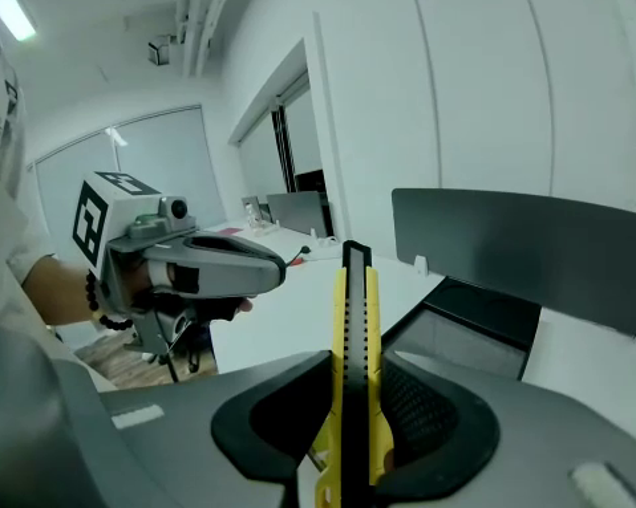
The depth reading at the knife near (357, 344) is 11.4 cm.
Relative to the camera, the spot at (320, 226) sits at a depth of 98.6 cm.
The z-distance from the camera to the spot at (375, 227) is 80.1 cm.
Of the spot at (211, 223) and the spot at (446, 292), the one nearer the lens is the spot at (446, 292).
